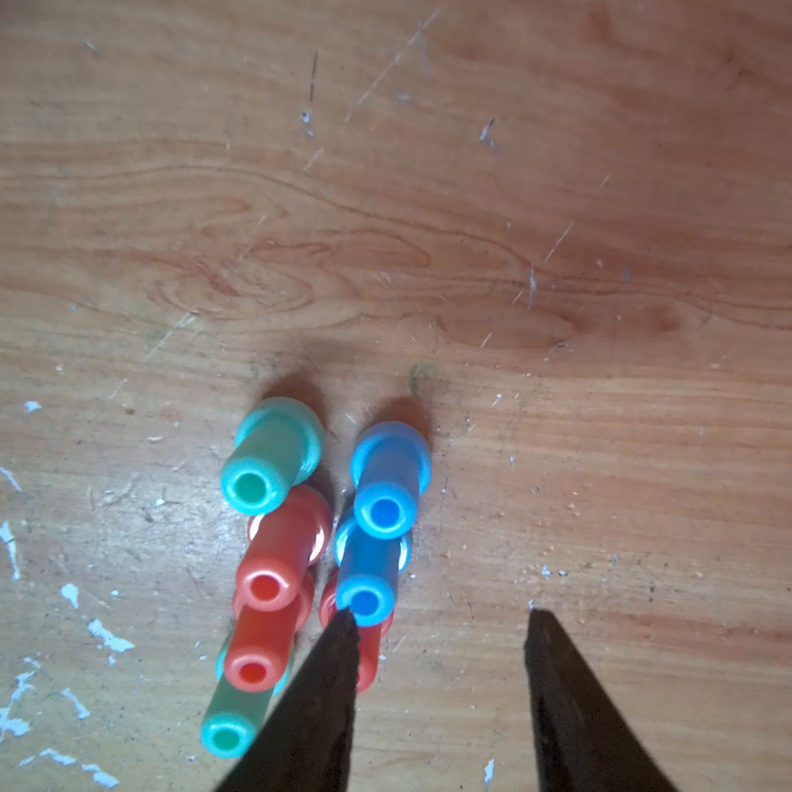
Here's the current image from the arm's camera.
The lateral shift required before the jaws line up with the blue stamp at (372, 575) is 2.2 cm to the left.
The remaining forward travel before the fingers are even with the blue stamp at (372, 575) is 2.7 cm.
